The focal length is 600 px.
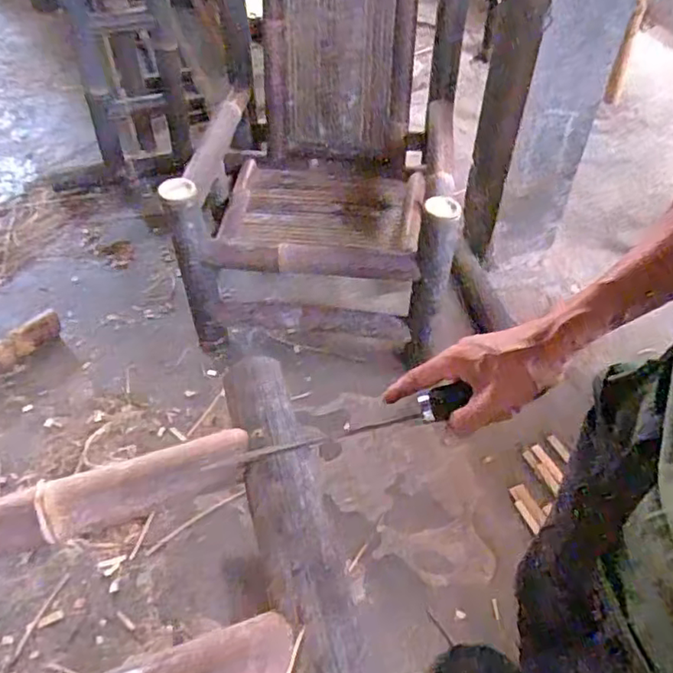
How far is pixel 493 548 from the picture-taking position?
4.165 feet

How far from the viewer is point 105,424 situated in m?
1.440

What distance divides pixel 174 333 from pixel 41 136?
1.063 m

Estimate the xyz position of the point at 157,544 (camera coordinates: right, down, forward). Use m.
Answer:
(-0.353, 0.407, 1.255)

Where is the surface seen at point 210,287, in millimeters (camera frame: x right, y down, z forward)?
(-296, -120, 1430)

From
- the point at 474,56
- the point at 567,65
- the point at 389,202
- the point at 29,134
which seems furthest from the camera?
the point at 474,56

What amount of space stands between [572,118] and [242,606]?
1.297 metres

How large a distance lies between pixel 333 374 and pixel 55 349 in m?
0.693

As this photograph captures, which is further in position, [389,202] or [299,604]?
[389,202]

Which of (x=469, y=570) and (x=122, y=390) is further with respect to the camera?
(x=122, y=390)

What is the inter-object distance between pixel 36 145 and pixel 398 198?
53.95 inches

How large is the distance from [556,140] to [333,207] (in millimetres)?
579

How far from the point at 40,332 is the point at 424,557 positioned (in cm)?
105.7

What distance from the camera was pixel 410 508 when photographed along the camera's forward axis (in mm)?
1330

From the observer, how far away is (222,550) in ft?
4.165

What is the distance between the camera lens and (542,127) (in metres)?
1.402

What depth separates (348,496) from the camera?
133.9cm

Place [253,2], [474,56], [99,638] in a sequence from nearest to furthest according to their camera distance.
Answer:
[99,638]
[253,2]
[474,56]

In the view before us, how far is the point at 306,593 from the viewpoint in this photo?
624 millimetres

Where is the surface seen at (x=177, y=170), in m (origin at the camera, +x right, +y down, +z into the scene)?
(-0.568, -0.597, 2.120)

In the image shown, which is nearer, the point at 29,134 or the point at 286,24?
the point at 286,24

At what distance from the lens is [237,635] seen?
60.7 cm

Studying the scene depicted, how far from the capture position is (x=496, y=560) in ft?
4.107
